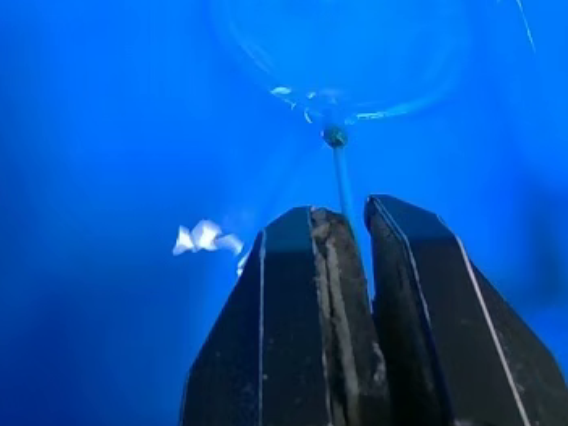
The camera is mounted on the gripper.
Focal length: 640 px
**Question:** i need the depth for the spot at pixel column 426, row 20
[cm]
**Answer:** 18

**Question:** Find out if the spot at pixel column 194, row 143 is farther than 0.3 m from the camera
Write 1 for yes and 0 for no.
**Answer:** 0

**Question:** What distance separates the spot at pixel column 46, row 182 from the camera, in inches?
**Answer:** 5

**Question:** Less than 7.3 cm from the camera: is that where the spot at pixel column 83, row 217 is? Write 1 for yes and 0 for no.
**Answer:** 0

